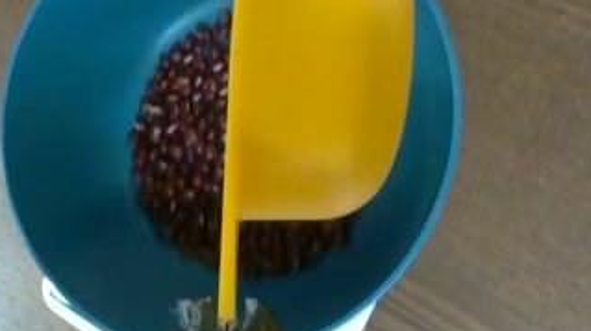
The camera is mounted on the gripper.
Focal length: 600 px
Question: Need the farther of pixel (278,294) and pixel (530,69) from the camera.
A. pixel (530,69)
B. pixel (278,294)
Answer: A

Question: How far does the camera sit from pixel (69,60)?
A. 52.4 centimetres
B. 24.4 centimetres
Answer: B

Question: What is the distance between the camera and pixel (143,30)?
A. 48.7 centimetres
B. 8.0 centimetres
C. 14.7 centimetres
D. 26.7 centimetres
Answer: D

Question: please estimate depth for pixel (134,115)
A. 39.8 centimetres
B. 27.7 centimetres
Answer: B

Question: Estimate depth: pixel (145,34).
A. 12.5 centimetres
B. 26.9 centimetres
Answer: B

